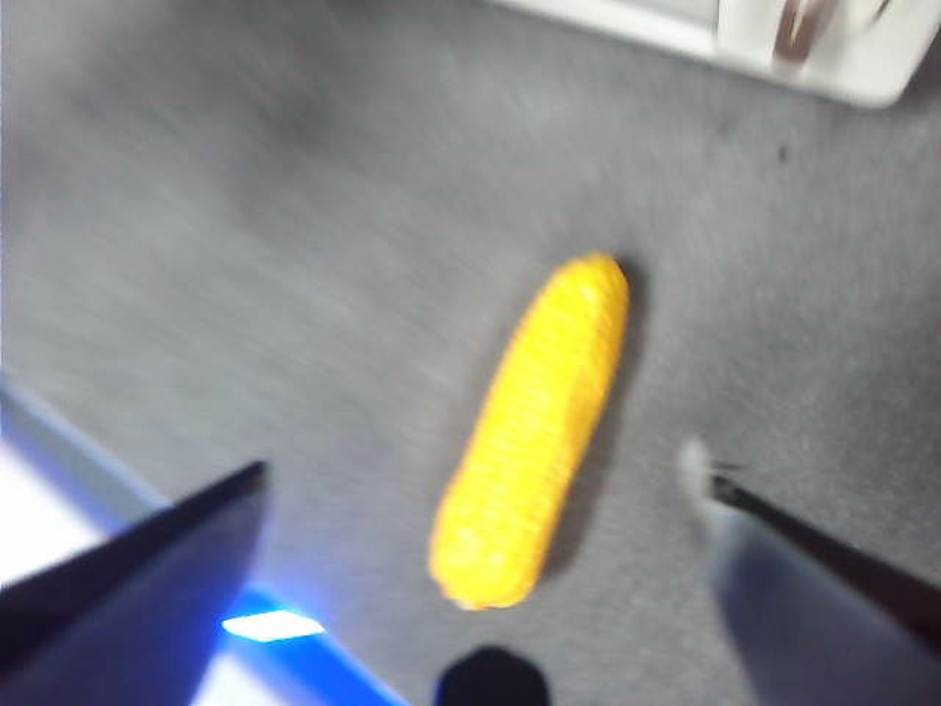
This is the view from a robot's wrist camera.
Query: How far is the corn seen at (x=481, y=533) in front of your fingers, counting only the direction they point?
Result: Looks like 7.2 cm.
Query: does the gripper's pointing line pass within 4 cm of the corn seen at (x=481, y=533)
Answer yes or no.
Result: No.
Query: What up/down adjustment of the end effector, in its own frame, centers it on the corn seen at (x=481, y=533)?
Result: Move the gripper 6.7 cm down.
